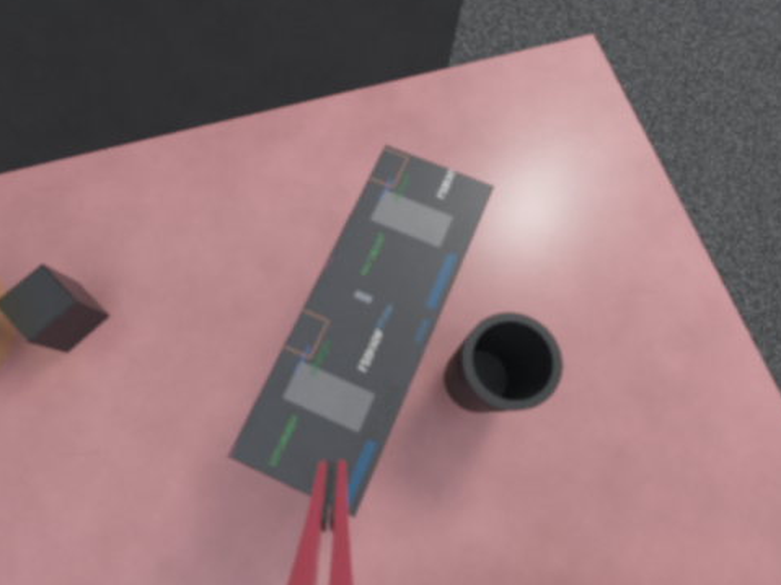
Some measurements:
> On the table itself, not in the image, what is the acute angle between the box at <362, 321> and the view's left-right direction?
67 degrees.
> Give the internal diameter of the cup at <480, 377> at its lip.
4.1 cm.
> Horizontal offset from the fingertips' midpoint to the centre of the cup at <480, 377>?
9.6 cm.
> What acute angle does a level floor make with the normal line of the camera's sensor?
71 degrees.
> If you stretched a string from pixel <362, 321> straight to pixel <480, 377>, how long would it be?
12.0 cm.
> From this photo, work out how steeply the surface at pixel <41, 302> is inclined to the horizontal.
0 degrees.
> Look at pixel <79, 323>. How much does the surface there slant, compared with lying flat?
90 degrees.
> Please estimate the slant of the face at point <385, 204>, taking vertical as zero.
90 degrees.
